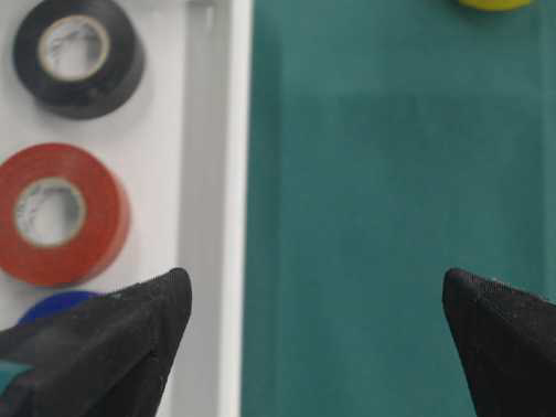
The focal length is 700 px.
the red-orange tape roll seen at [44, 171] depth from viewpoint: 14.4 in
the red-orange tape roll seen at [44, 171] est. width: 3.0 in
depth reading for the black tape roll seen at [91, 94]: 14.7 in
